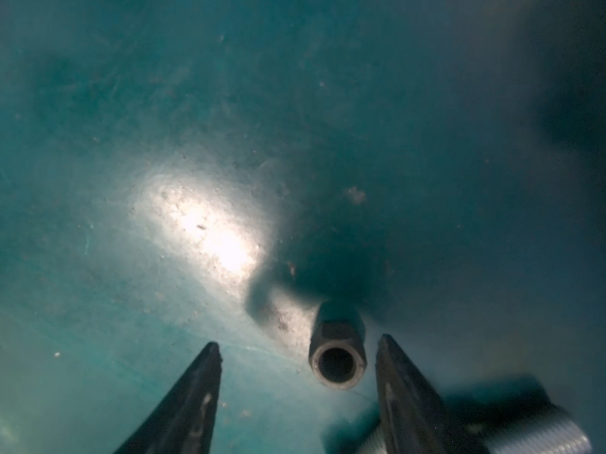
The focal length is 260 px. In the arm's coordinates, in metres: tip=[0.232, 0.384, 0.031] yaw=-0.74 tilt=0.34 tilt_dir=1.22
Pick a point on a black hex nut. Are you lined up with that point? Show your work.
Black hex nut: at (338, 354)
Going straight down, the gripper lands at: (293, 334)
Gap right in the picture ≈ 0.018 m
Gap up in the picture ≈ -0.001 m
Picture right, in the arm's axes = (cos(yaw), sin(yaw)) = (cos(-0.74), sin(-0.74)) = (0.738, -0.674)
Picture up, in the arm's axes = (-sin(yaw), cos(yaw)) = (0.674, 0.738)
Move = gap right × picture right + gap up × picture up = 0.018 × (0.738, -0.674) + (-0.001) × (0.674, 0.738) = (0.013, -0.013) m
Goal = tip + move = (0.232, 0.384) + (0.013, -0.013) = (0.245, 0.371) m
Length of the move = √(0.013² + (-0.013)²) = 0.018 m
Lined up (within 0.02 m)? 0.018 < 0.02, so yes
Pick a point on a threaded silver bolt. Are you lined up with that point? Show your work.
Threaded silver bolt: at (538, 432)
Going straight down, the gripper lands at: (293, 334)
Gap right in the picture ≈ 0.092 m
Gap up in the picture ≈ -0.022 m
Picture right, in the arm's axes = (cos(yaw), sin(yaw)) = (cos(-0.74), sin(-0.74)) = (0.738, -0.674)
Picture up, in the arm's axes = (-sin(yaw), cos(yaw)) = (0.674, 0.738)
Move = gap right × picture right + gap up × picture up = 0.092 × (0.738, -0.674) + (-0.022) × (0.674, 0.738) = (0.053, -0.078) m
Goal = tip + move = (0.232, 0.384) + (0.053, -0.078) = (0.285, 0.306) m
Length of the move = √(0.053² + (-0.078)²) = 0.094 m
Lined up (within 0.02 m)? 0.094 ≥ 0.02, so no
